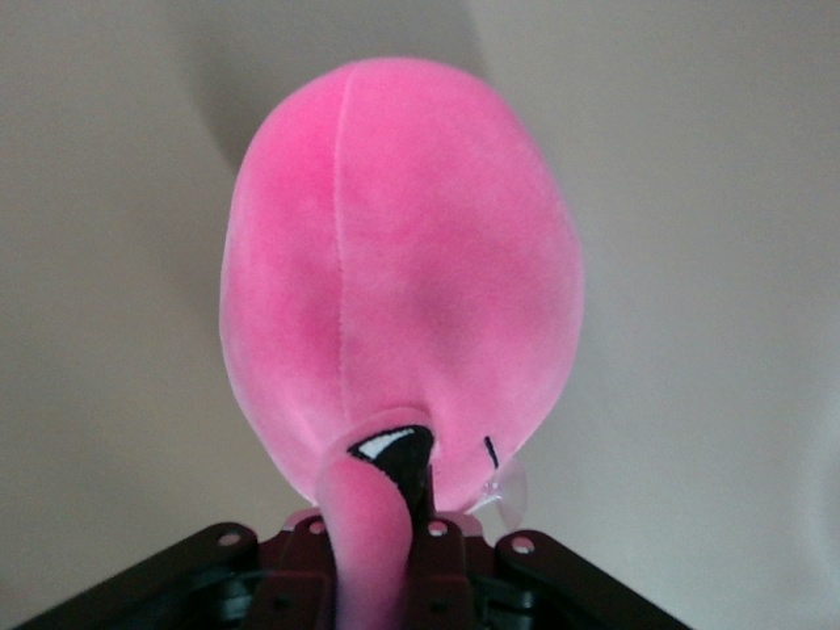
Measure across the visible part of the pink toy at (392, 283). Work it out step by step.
Physical size ≈ 14.2 cm
Edge pixels: (305, 86), (482, 487)
Size in pixels = √((482 − 305)² + (487 − 86)²) = 438 px
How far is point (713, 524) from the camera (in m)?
0.455
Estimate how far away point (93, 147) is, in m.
0.291
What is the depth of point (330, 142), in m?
0.153
